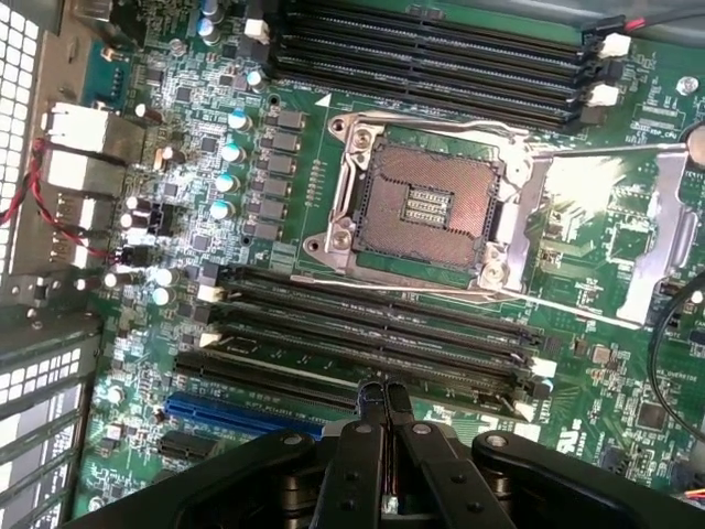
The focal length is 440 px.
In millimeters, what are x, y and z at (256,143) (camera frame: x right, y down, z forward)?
(-44, -58, 201)

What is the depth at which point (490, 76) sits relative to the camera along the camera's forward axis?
0.19m

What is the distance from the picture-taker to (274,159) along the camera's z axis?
19.4cm

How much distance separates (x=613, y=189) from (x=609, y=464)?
0.412ft

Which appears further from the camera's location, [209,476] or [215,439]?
[215,439]

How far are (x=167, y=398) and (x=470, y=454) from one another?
0.501 feet

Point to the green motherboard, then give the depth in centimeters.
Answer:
(617, 376), 19.4 centimeters

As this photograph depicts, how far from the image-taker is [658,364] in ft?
0.63

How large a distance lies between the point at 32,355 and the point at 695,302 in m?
0.28

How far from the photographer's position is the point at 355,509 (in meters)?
0.07

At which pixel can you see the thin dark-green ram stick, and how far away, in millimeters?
(299, 365), 188 millimeters

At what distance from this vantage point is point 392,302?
196 mm

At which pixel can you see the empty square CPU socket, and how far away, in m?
[424,211], 0.197 m

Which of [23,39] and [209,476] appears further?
[23,39]

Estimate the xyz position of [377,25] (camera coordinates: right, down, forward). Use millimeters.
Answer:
(11, -108, 191)

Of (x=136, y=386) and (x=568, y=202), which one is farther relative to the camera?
(x=136, y=386)

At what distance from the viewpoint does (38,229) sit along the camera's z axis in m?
0.18

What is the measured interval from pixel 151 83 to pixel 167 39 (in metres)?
0.02

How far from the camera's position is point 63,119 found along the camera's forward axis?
0.18 m

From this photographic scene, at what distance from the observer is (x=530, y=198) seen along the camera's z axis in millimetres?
183
